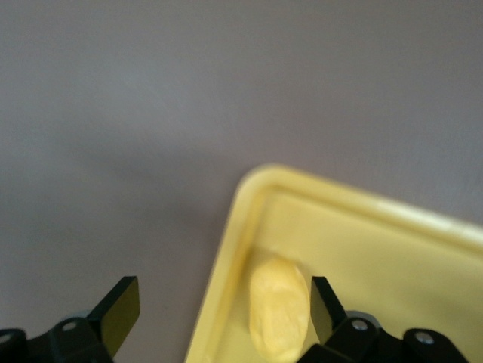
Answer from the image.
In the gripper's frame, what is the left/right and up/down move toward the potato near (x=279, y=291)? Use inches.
right by 1.6 and down by 1.6
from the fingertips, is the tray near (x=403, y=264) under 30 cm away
yep
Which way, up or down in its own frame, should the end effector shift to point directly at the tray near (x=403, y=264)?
down
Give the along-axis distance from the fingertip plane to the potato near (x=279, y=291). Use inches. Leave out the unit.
3.5
